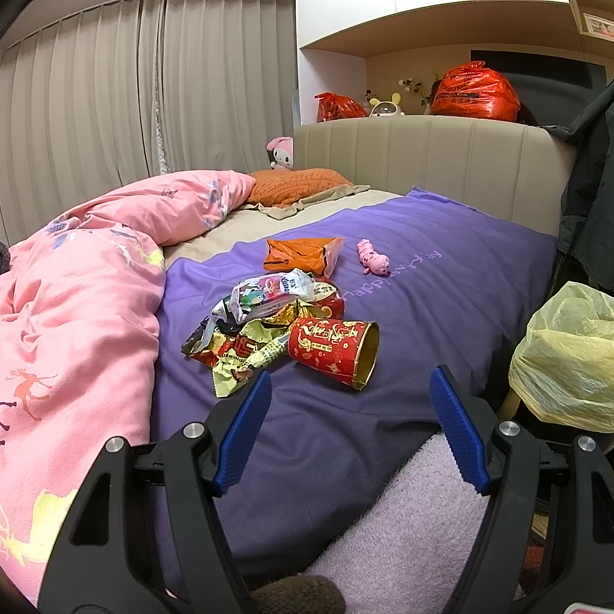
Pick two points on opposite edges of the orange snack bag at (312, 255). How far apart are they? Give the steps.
Real size: about 13.3 cm
Edges: (267, 248), (337, 259)
Apparent size = sqrt((337 - 267)^2 + (259 - 248)^2) = 71 px
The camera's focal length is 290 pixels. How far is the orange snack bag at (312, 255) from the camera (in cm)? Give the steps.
Depth = focal length * real size / apparent size = 290 * 13.3 / 71 = 54.3 cm
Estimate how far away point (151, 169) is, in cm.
153.0
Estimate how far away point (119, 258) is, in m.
0.366
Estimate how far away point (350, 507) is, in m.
0.199
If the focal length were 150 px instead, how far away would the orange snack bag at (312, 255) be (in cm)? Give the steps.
Depth = focal length * real size / apparent size = 150 * 13.3 / 71 = 28.1 cm
